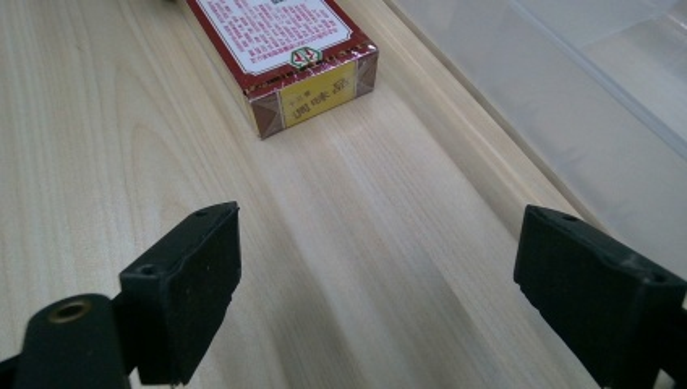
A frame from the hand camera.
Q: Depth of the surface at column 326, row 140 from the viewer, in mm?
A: The camera sees the surface at column 326, row 140 at a depth of 154 mm.
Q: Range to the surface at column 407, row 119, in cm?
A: The camera is separated from the surface at column 407, row 119 by 16.0 cm.
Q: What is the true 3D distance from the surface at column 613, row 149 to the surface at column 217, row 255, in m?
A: From the surface at column 613, row 149 to the surface at column 217, row 255 it is 0.123 m.
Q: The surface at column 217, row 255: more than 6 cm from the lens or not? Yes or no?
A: Yes.
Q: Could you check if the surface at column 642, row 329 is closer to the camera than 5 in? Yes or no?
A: Yes.
